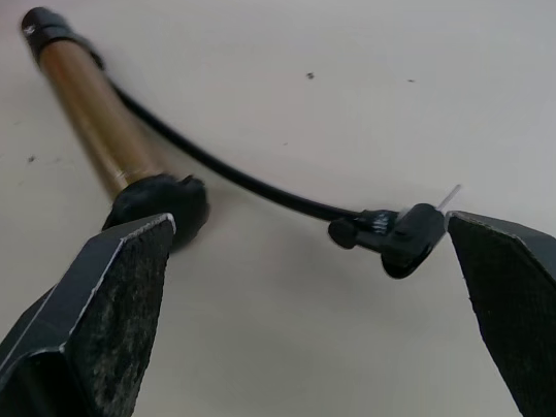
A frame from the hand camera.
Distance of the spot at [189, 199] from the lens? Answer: 16.5 centimetres
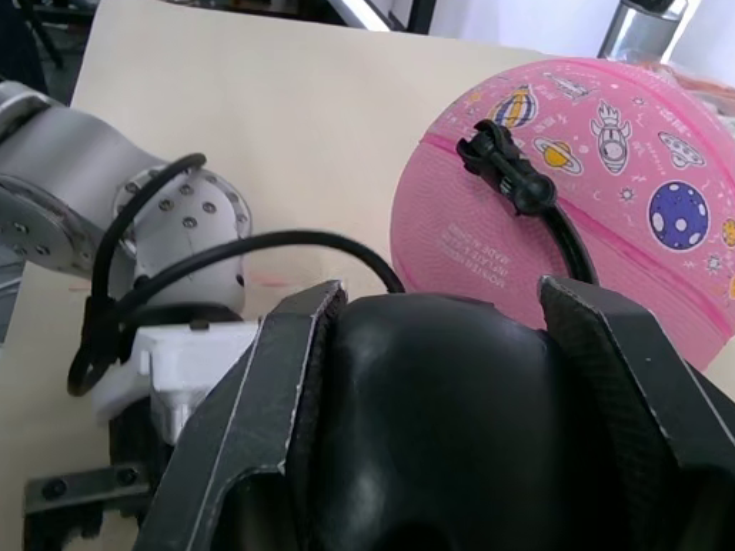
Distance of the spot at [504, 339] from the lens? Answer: 7.9 centimetres
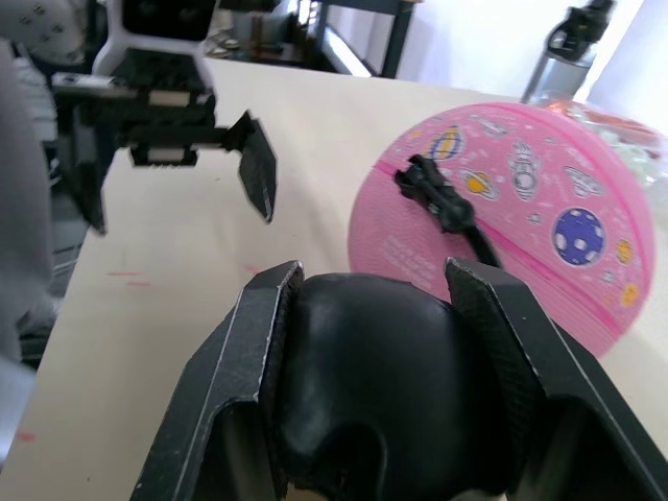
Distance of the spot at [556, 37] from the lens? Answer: 66.7 centimetres
